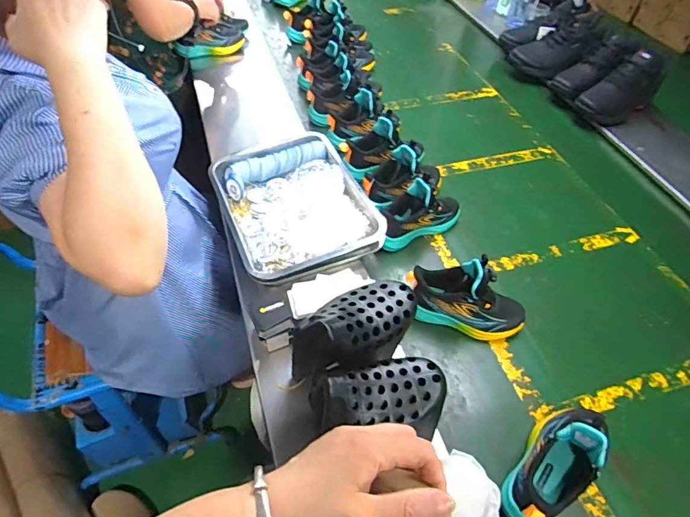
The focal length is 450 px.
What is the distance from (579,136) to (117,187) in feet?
4.02

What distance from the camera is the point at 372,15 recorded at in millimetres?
1546

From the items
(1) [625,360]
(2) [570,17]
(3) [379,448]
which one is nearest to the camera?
(3) [379,448]

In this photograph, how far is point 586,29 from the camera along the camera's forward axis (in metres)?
1.27

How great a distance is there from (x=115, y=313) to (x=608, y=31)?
141.7 cm

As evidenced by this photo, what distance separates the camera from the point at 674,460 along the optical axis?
2.197ft

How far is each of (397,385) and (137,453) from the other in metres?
0.95

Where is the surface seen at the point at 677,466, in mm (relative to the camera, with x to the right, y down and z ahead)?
(491, 308, 664)

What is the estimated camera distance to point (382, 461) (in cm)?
27.8

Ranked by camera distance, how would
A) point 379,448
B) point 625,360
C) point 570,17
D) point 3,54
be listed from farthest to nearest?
point 570,17 > point 625,360 > point 3,54 > point 379,448

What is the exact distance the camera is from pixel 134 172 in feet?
1.38

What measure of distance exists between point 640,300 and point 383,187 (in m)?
0.55

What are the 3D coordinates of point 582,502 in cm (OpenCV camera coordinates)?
(33.7, 34.7, 63.6)

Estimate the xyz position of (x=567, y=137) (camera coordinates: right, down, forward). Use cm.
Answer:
(62.9, -34.2, 127.0)

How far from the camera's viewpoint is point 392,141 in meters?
0.98

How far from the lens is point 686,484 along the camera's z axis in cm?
65.3

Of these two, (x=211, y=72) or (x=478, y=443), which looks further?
(x=211, y=72)

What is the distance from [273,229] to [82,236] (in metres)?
0.45

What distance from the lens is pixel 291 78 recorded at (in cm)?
131.3

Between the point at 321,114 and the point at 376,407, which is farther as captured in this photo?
the point at 321,114

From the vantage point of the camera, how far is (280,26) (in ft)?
5.30

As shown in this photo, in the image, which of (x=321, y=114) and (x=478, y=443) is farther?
(x=321, y=114)

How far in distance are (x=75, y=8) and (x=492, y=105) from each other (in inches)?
42.62
